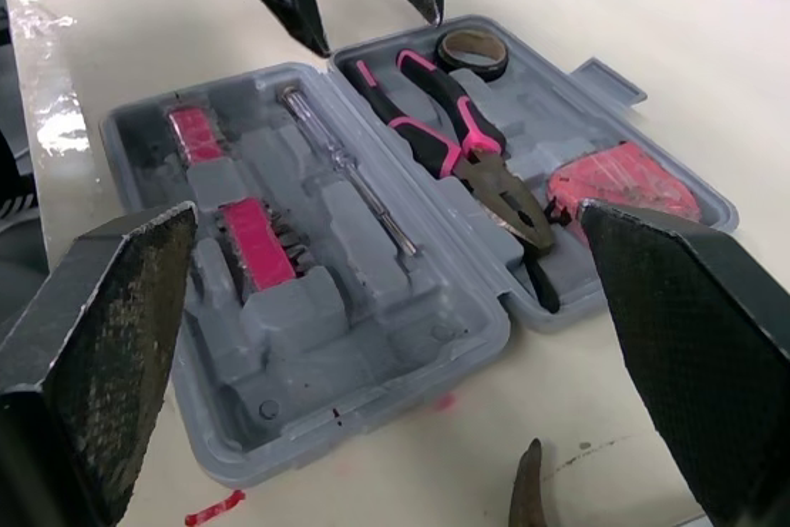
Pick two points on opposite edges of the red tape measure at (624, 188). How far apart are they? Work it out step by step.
Real span ~ 6.2 cm
Edge pixels: (548, 204), (676, 178)
Apparent span = sqrt((676 - 548)**2 + (204 - 178)**2) = 131 px
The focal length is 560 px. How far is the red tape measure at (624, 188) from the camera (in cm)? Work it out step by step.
Depth = focal length * real span / apparent span = 560 * 6.2 / 131 = 26.5 cm
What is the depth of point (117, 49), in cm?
36.1
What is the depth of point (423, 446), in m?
0.190
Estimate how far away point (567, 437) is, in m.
0.192
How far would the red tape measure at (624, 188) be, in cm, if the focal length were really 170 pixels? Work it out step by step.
Depth = focal length * real span / apparent span = 170 * 6.2 / 131 = 8.0 cm
